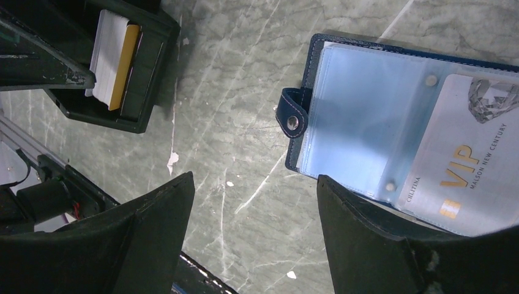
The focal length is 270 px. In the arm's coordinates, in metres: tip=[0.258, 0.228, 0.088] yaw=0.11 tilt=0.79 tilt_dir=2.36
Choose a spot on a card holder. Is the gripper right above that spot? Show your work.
Card holder: at (367, 116)
Spot straight below the gripper: (303, 150)
Offset right in the picture ≈ 0.045 m
Offset up in the picture ≈ 0.030 m
Picture right, in the arm's axes = (cos(yaw), sin(yaw)) = (cos(0.11), sin(0.11)) = (0.994, 0.110)
Picture up, in the arm's axes = (-sin(yaw), cos(yaw)) = (-0.110, 0.994)
Move = offset right × picture right + offset up × picture up = 0.045 × (0.994, 0.110) + 0.030 × (-0.110, 0.994) = (0.041, 0.035) m
Goal = tip + move = (0.258, 0.228) + (0.041, 0.035) = (0.299, 0.263) m
Distance to move = √(0.041² + 0.035²) = 0.054 m
Lined up (within 0.02 m)? 0.054 ≥ 0.02, so no
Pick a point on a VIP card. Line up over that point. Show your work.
VIP card: at (465, 165)
Spot straight below the gripper: (303, 150)
Offset right in the picture ≈ 0.099 m
Offset up in the picture ≈ 0.008 m (as if seen from straight overhead; perspective puts the point's pixel below the landing spot)
Picture right, in the arm's axes = (cos(yaw), sin(yaw)) = (cos(0.11), sin(0.11)) = (0.994, 0.110)
Picture up, in the arm's axes = (-sin(yaw), cos(yaw)) = (-0.110, 0.994)
Move = offset right × picture right + offset up × picture up = 0.099 × (0.994, 0.110) + 0.008 × (-0.110, 0.994) = (0.098, 0.019) m
Goal = tip + move = (0.258, 0.228) + (0.098, 0.019) = (0.356, 0.247) m
Distance to move = √(0.098² + 0.019²) = 0.100 m
Lined up already (within 0.02 m)? 0.100 ≥ 0.02, so no
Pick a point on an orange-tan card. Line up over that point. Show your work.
Orange-tan card: at (125, 64)
Spot straight below the gripper: (303, 150)
Offset right in the picture ≈ -0.147 m
Offset up in the picture ≈ 0.064 m
Picture right, in the arm's axes = (cos(yaw), sin(yaw)) = (cos(0.11), sin(0.11)) = (0.994, 0.110)
Picture up, in the arm's axes = (-sin(yaw), cos(yaw)) = (-0.110, 0.994)
Move = offset right × picture right + offset up × picture up = -0.147 × (0.994, 0.110) + 0.064 × (-0.110, 0.994) = (-0.153, 0.047) m
Goal = tip + move = (0.258, 0.228) + (-0.153, 0.047) = (0.105, 0.275) m
Distance to move = √((-0.153)² + 0.047²) = 0.160 m
Lined up already (within 0.02 m)? 0.160 ≥ 0.02, so no
